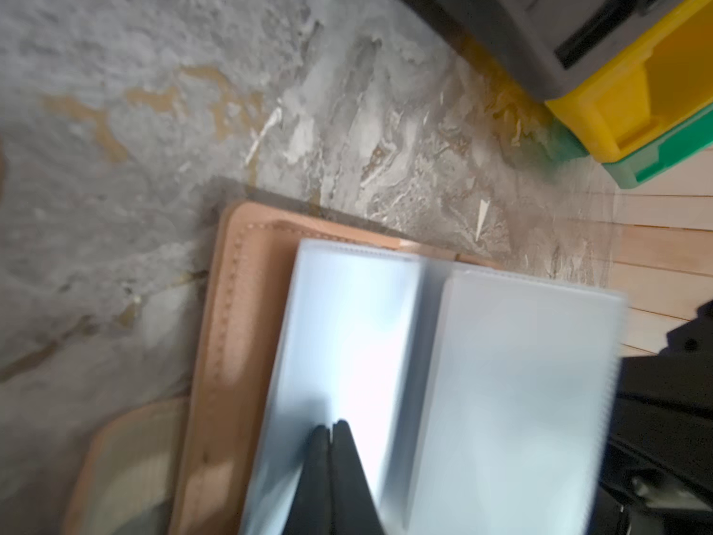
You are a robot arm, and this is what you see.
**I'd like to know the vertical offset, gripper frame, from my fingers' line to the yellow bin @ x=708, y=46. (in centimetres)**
10 up

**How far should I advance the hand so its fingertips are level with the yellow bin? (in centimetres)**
12

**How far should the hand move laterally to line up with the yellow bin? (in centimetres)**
18 to the right

